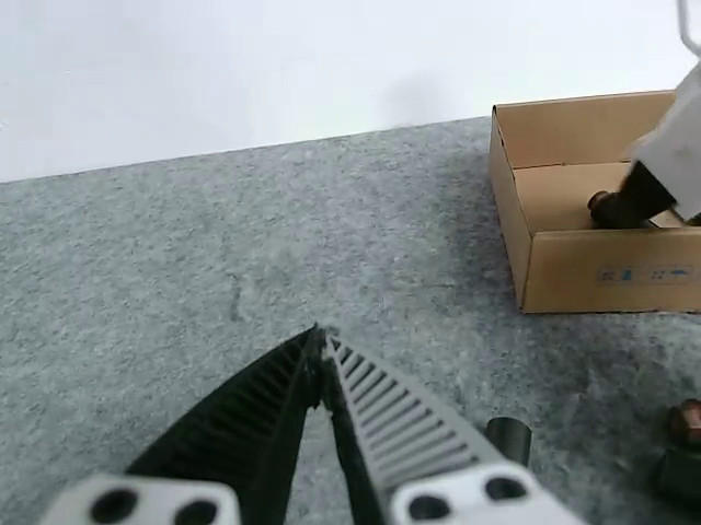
**Question:** Need depth of the spot at pixel column 560, row 152 from the camera. Answer in centimeters.
**Answer:** Its depth is about 35.0 cm.

**Question:** What distance is the spot at pixel column 523, row 458 from the camera at in centimeters?
**Answer:** Looks like 18.7 cm.

**Question:** Report the depth value at the spot at pixel column 533, row 299. Answer in centimeters.
**Answer:** It's 24.9 cm away.

**Question:** Let me know the depth of the spot at pixel column 231, row 135. Answer in centimeters.
**Answer:** Roughly 45.2 cm from the viewpoint.

**Question:** Of the spot at pixel column 546, row 408 and the spot at pixel column 475, row 51, which one is farther from the camera?
**Answer:** The spot at pixel column 475, row 51 is the more distant one.

